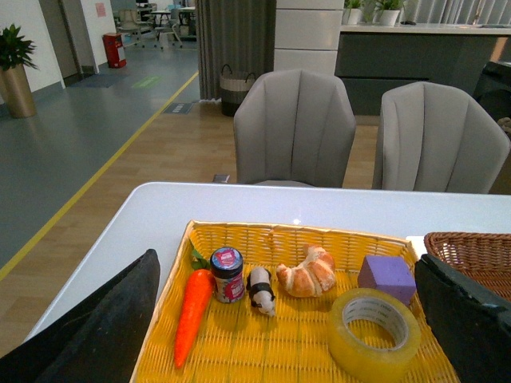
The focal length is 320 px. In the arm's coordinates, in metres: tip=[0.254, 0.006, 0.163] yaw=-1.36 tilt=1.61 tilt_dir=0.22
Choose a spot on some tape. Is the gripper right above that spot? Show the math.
Tape: at (370, 363)
Spot straight below the gripper: below the picture
Offset right in the picture ~ 0.134 m
Offset up in the picture ~ 0.156 m
Picture right, in the arm's axes = (cos(yaw), sin(yaw)) = (cos(-1.36), sin(-1.36)) = (0.209, -0.978)
Picture up, in the arm's axes = (-sin(yaw), cos(yaw)) = (0.978, 0.209)
Move = offset right * picture right + offset up * picture up = 0.134 * (0.209, -0.978) + 0.156 * (0.978, 0.209) = (0.181, -0.098) m
New position = tip + move = (0.254, 0.006) + (0.181, -0.098) = (0.435, -0.092) m
Length of the move = sqrt(0.181**2 + (-0.098)**2) = 0.206 m
Lined up (within 0.02 m)? 0.206 >= 0.02, so no
